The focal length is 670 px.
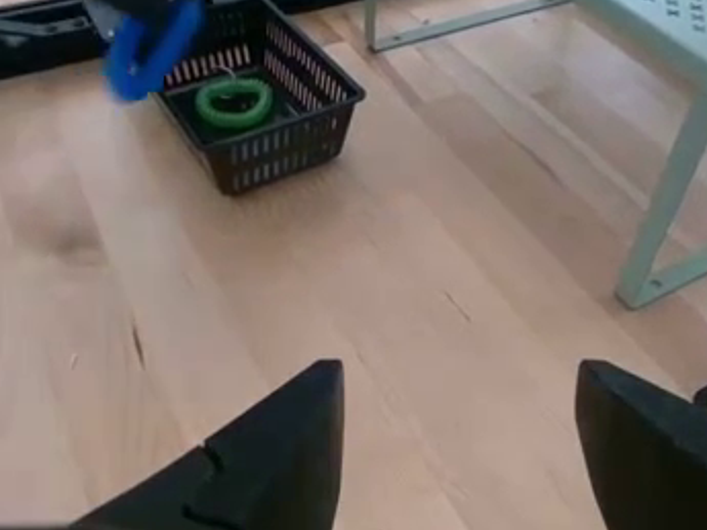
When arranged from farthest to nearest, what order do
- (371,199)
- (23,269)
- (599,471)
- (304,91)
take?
1. (304,91)
2. (371,199)
3. (23,269)
4. (599,471)

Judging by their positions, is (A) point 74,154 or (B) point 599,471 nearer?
(B) point 599,471

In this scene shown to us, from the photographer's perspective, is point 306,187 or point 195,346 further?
point 306,187

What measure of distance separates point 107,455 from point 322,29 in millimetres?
403

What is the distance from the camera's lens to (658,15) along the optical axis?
29.5 centimetres

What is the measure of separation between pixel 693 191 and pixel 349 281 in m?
0.252

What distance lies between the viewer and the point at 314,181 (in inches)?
17.67

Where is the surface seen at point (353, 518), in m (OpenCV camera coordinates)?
(0.000, 0.113, 0.296)

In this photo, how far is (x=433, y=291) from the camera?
0.384m

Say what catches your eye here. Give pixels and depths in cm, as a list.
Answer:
- black basket (257, 105): 48.5 cm

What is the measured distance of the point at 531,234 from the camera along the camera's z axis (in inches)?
16.36

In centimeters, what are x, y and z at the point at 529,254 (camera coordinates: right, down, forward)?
(10.9, -0.6, 40.4)

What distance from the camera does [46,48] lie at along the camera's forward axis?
0.526 m

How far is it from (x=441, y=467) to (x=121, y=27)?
24.3 cm

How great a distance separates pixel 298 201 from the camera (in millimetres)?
435

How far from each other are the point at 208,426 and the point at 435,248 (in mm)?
169

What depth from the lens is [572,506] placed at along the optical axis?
0.297 metres

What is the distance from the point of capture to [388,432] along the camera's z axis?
0.324 meters
